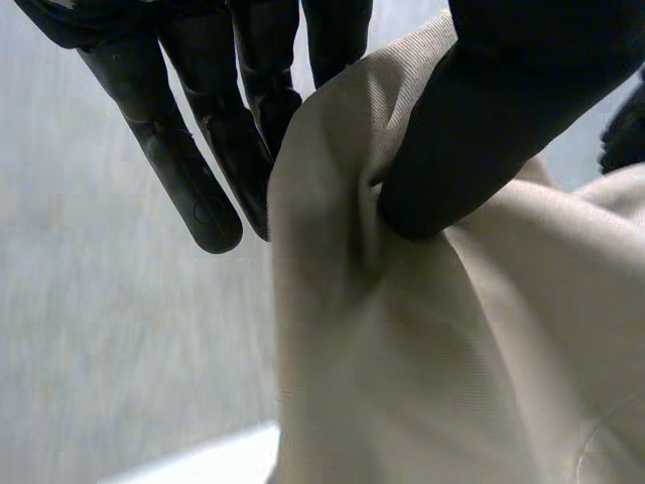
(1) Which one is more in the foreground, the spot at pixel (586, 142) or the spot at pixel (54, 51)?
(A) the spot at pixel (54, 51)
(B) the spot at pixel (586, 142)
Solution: A
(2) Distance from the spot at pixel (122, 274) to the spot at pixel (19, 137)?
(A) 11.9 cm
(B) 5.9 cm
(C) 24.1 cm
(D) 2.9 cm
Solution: C
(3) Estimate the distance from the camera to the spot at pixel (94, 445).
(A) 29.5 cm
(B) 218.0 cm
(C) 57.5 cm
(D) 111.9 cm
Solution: C
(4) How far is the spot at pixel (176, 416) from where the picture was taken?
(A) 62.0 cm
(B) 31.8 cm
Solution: A
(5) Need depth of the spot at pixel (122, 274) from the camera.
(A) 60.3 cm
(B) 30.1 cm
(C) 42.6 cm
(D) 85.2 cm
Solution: A
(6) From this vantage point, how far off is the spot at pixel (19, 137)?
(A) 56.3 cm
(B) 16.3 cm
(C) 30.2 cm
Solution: A
